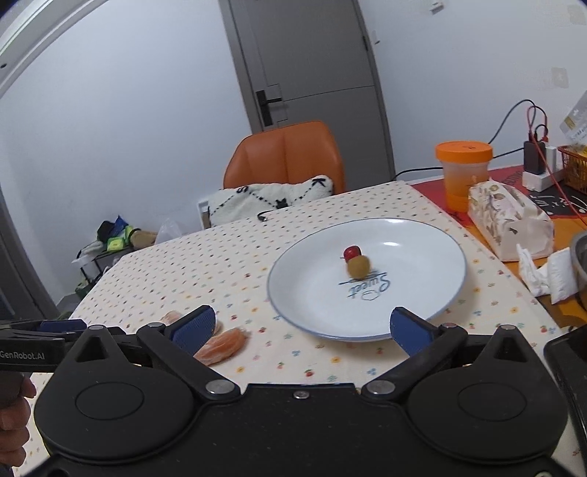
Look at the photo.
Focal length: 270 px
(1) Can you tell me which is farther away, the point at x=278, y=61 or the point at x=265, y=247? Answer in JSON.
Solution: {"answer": "point at x=278, y=61"}
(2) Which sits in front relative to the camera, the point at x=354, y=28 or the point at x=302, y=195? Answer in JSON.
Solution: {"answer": "point at x=302, y=195"}
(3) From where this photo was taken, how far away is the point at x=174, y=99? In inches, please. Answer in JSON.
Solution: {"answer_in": 57.7}
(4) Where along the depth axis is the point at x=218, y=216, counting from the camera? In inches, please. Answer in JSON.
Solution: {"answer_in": 37.3}
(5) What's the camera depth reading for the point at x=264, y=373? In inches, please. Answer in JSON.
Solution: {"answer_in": 8.8}
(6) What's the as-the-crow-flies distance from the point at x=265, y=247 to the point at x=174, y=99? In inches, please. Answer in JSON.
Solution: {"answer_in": 62.2}
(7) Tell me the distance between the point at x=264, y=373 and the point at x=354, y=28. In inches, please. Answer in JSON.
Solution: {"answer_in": 75.7}
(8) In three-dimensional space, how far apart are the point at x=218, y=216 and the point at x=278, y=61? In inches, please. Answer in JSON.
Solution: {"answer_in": 45.2}
